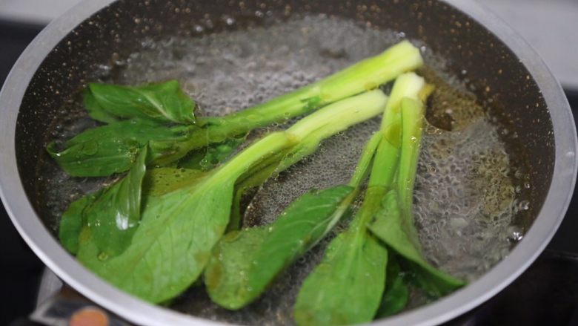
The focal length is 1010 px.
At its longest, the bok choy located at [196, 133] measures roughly 18 cm.
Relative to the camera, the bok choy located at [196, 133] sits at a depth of 46 cm.
